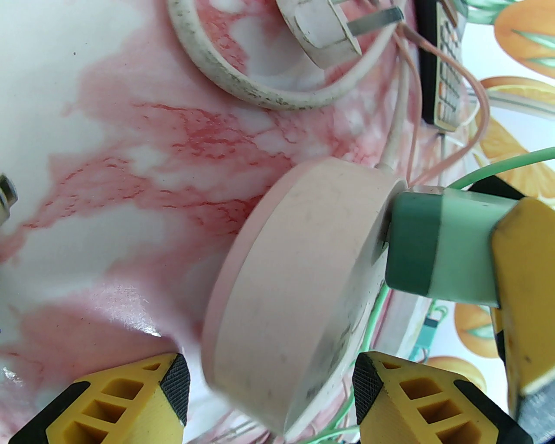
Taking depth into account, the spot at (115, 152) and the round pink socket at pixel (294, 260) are 5.0 cm apart.
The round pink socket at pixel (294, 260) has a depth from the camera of 6.6 cm.
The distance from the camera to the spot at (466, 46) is 31.9 cm.
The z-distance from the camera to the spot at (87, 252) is 6.2 cm.
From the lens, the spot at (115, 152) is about 6.2 cm away.
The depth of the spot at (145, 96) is 6.4 cm.
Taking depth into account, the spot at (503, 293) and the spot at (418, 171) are 21.2 cm apart.
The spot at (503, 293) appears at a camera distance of 4.6 cm.
